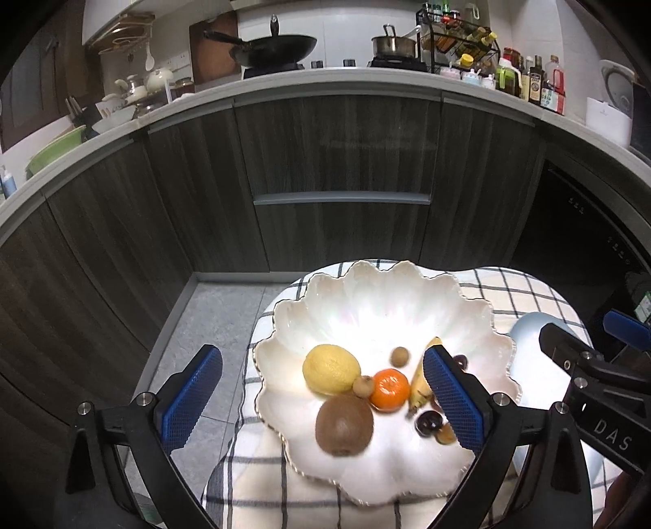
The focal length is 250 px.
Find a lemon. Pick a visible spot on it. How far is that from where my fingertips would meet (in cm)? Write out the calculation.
Where the fingertips would meet: pixel (322, 341), depth ≈ 13.1 cm
Lemon: pixel (332, 368), depth ≈ 23.7 cm
Ahead = object depth − fingertip depth = 23.7 − 13.1 = 10.6 cm
Right of the fingertips ≈ 1.0 cm
Down from the fingertips ≈ 5.7 cm
Total distance = √(ahead² + right² + down²) = √(10.6² + 1.0² + 5.7²) = 12.1 cm
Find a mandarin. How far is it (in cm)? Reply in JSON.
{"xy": [389, 389], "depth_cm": 23.1}
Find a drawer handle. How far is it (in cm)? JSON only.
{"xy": [342, 198], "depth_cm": 77.5}
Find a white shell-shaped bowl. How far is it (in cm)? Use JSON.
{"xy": [366, 309], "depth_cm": 34.0}
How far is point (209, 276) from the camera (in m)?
1.091
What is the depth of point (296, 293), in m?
0.386
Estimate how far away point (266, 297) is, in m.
1.069
